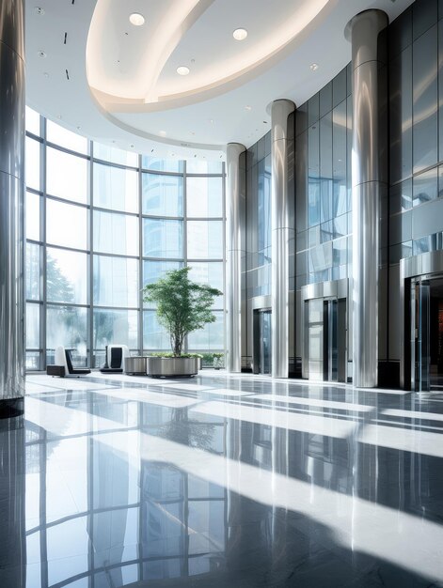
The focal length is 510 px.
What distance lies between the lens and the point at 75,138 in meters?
22.9

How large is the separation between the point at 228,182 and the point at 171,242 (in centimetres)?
527

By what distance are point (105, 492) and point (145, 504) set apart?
43 cm

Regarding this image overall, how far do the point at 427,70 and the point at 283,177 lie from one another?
636 cm

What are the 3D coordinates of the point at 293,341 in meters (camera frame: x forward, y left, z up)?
(17.31, -2.47, -1.62)

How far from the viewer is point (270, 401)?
31.2 feet

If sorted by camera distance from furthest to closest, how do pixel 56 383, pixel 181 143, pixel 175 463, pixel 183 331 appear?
pixel 181 143, pixel 183 331, pixel 56 383, pixel 175 463

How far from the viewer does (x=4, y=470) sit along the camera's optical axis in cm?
424

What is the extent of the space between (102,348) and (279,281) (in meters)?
10.1

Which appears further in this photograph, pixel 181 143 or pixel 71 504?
pixel 181 143

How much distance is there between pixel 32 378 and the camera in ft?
56.5

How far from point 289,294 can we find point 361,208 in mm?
5376

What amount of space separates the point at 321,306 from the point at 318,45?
24.4ft

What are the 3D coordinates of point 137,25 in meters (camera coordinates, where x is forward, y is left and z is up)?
(14.20, 2.34, 7.52)

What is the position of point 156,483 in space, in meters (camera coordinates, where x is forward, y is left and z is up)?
(3.77, 0.48, -1.41)

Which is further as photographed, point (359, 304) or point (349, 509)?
point (359, 304)

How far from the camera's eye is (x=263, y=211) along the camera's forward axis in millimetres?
19922

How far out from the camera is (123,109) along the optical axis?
18344 millimetres

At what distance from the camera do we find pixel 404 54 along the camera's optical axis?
12.3 meters

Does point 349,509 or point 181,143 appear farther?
point 181,143

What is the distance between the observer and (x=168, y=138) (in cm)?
2103

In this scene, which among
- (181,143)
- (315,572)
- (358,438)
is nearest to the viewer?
(315,572)

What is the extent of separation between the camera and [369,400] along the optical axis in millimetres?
9430
